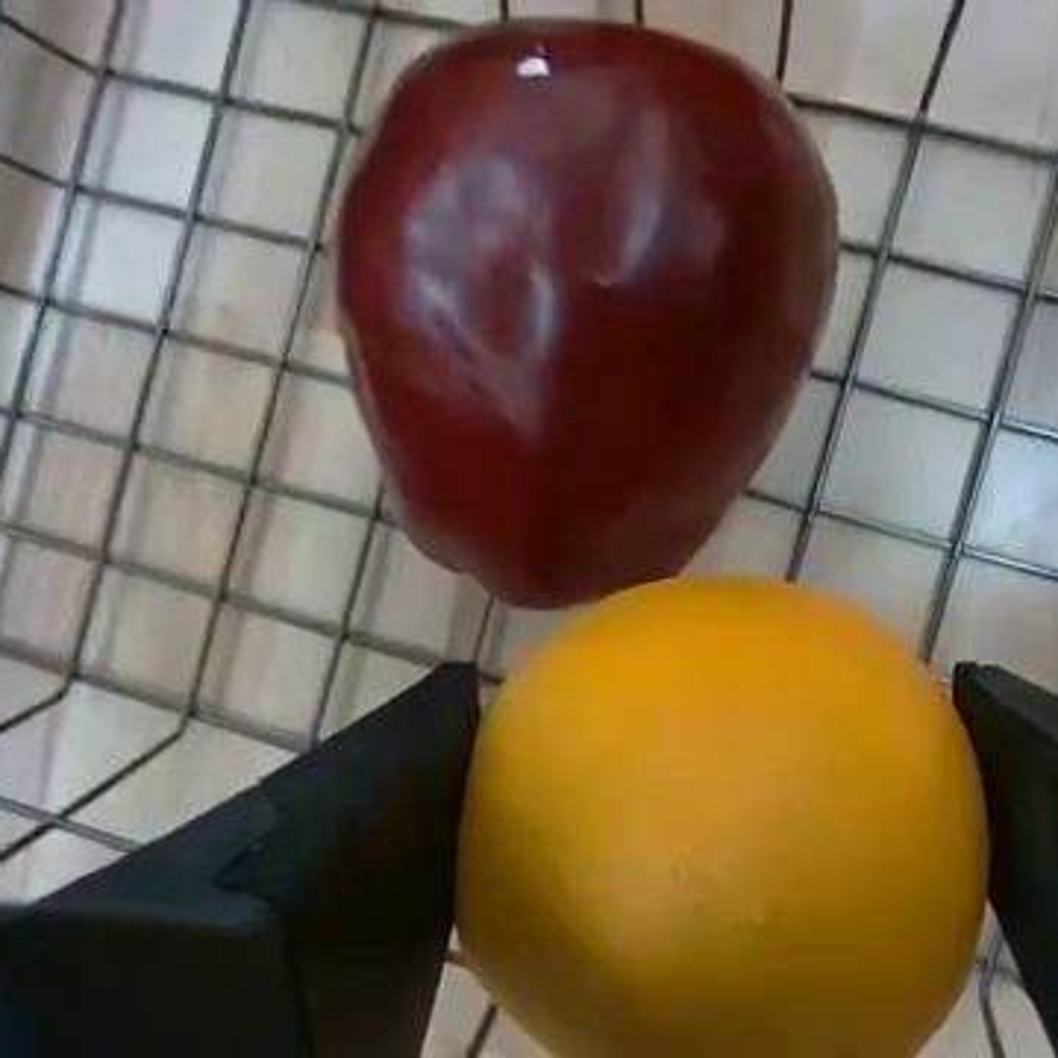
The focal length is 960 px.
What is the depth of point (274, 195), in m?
0.199
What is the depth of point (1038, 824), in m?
0.086
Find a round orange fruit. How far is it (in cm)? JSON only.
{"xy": [721, 824], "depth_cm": 7.5}
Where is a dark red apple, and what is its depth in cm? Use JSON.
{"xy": [580, 295], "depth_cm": 12.1}
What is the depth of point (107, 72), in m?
0.204
